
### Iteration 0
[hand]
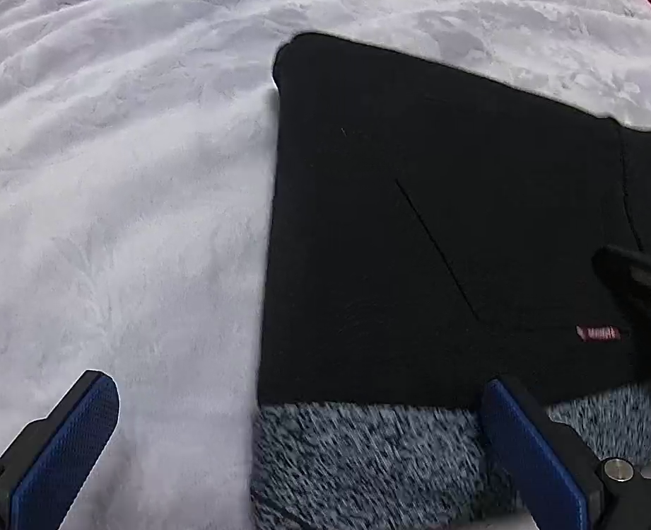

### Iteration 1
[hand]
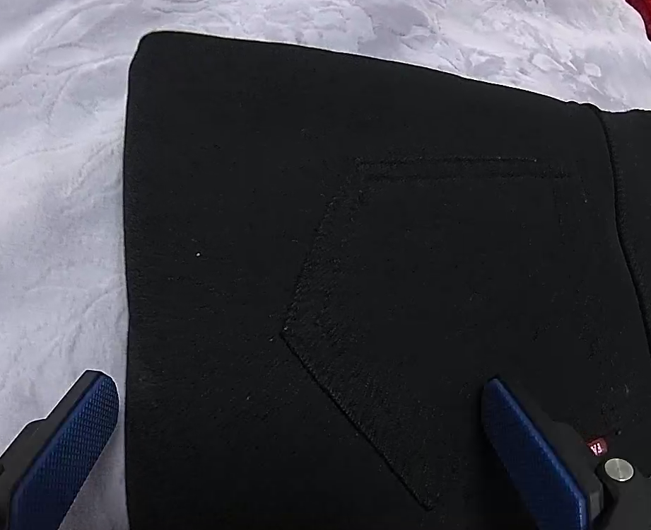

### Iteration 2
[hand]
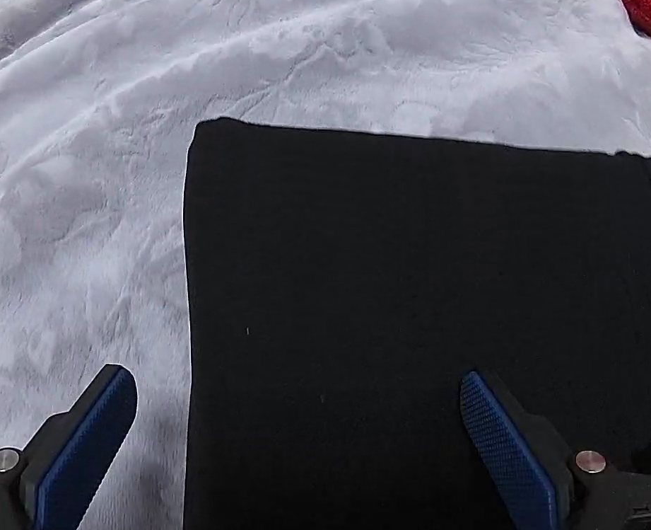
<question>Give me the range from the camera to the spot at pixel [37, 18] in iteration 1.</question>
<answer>Close to 159mm.</answer>
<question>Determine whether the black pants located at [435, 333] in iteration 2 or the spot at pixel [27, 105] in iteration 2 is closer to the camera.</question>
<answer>The black pants located at [435, 333] in iteration 2.</answer>
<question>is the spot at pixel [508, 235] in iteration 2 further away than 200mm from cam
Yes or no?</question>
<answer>No</answer>
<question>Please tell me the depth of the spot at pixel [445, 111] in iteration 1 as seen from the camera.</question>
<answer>Roughly 145mm.</answer>
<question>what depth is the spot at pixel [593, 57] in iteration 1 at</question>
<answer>It's 302mm away.</answer>
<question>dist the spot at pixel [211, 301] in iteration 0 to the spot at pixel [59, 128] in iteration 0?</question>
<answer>About 139mm apart.</answer>
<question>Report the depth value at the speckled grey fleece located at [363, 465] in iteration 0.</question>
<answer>Somewhere near 112mm.</answer>
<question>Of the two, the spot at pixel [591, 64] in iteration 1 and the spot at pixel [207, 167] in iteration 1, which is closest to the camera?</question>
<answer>Going with the spot at pixel [207, 167] in iteration 1.</answer>
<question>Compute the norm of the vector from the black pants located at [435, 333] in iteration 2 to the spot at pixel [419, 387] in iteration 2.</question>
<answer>Around 16mm, point to point.</answer>
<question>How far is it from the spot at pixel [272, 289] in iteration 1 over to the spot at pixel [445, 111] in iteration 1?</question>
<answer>Roughly 89mm in a straight line.</answer>
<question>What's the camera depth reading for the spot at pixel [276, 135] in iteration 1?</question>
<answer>About 125mm.</answer>
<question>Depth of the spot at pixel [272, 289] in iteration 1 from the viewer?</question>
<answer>113mm from the camera.</answer>
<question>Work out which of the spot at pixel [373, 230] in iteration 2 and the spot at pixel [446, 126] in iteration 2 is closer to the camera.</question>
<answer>The spot at pixel [373, 230] in iteration 2.</answer>
